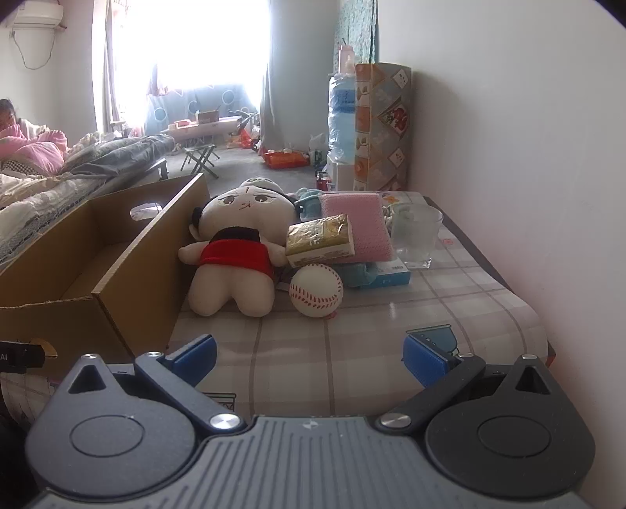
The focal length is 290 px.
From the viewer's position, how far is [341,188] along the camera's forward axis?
1284 millimetres

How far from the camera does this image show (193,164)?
267.1 centimetres

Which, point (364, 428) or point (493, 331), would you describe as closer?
point (364, 428)

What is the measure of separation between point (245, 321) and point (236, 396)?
98mm

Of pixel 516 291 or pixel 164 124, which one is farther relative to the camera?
pixel 164 124

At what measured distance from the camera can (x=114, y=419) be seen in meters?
0.047

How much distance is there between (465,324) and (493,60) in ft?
2.013

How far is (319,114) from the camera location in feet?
8.142

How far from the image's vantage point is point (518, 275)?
505 millimetres

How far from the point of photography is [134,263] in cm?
24.2

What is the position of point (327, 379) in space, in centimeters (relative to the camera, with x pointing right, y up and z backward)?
(1.4, -10.0, -24.9)

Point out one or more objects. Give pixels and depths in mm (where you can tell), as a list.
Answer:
- gold packet (319,239): 315 mm
- light blue box (385,274): 364 mm
- checked table (391,333): 288 mm
- clear glass cup (415,235)
- white baseball (316,290): 300 mm
- pink cloth (358,223)

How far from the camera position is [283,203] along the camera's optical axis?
15.54 inches

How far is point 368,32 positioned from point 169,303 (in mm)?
1668

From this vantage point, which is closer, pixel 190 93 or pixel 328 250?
pixel 328 250

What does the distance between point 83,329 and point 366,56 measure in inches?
68.12

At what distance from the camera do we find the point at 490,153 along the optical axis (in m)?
0.557

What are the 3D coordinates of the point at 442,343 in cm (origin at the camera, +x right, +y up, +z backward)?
(12.9, -7.6, -26.3)
